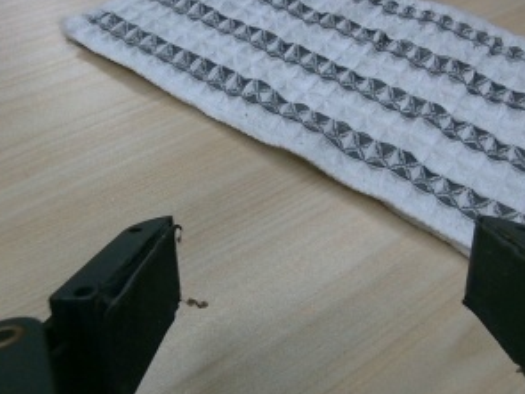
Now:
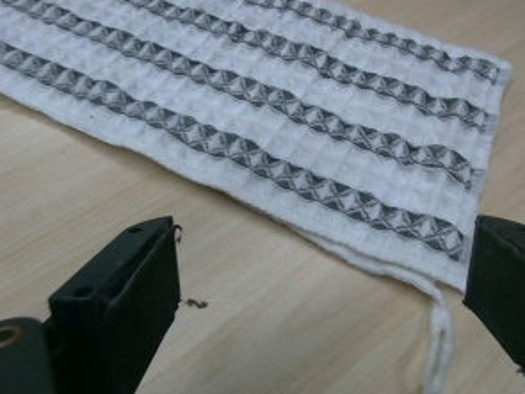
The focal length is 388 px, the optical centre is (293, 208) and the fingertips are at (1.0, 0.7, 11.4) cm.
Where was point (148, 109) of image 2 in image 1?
[301, 112]
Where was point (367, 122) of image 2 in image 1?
[522, 143]
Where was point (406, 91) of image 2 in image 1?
out of view
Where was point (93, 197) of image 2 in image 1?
[250, 195]
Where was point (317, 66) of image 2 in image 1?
[465, 82]
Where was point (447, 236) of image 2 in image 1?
out of view
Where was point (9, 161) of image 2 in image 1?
[163, 152]
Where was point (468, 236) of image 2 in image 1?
out of view
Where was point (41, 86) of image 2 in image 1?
[194, 80]
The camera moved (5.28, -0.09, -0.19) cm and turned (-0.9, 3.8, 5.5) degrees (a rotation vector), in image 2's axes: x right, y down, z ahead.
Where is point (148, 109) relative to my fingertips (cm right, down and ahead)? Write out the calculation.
Match in image 1: (301, 112)
Lens distortion: small
Corrected for the turn = (301, 112) rotated by (0.9, -3.8, -5.5) degrees = (266, 106)
Disparity in x = 266 - 148 = 118 px
Pixels from centre = 266 - 293 = -27 px
Depth = (focal length * move right - pixels from centre * move ahead) / disparity = (388 * 5.28 - (-27) * (-0.19)) / 118 = (2048.64 - 5.13) / 118 = 2043.51 / 118 = 17.3 cm
Right of the camera = (x - centre x) * depth / focal length = (148 - 293) * 17.3 / 388 = -6.5 cm
Down from the camera = (y - centre y) * depth / focal length = (109 - 208) * 17.3 / 388 = -4.4 cm
From the fingertips = (right, down, depth) - fingertips = (-6.5, -4.4, 17.3) - (1.0, 0.7, 11.4) = (-7.5, -5.1, 5.9) cm
Between the fingers? no
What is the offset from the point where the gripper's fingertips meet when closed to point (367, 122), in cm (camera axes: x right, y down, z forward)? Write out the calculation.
Match in image 1: (522, 143)
Lens distortion: small
Corrected for the turn = (522, 143) rotated by (0.9, -3.8, -5.5) degrees = (482, 119)
Disparity in x = 482 - 367 = 115 px
Pixels from centre = 482 - 293 = 189 px
Depth = (focal length * move right - pixels from centre * move ahead) / disparity = (388 * 5.28 - 189 * (-0.19)) / 115 = (2048.64 - (-35.91)) / 115 = 2084.55 / 115 = 18.1 cm
Right of the camera = (x - centre x) * depth / focal length = (367 - 293) * 18.1 / 388 = 3.5 cm
Down from the camera = (y - centre y) * depth / focal length = (122 - 208) * 18.1 / 388 = -4.0 cm
From the fingertips = (right, down, depth) - fingertips = (3.5, -4.0, 18.1) - (1.0, 0.7, 11.4) = (2.5, -4.7, 6.7) cm
Between the fingers? no
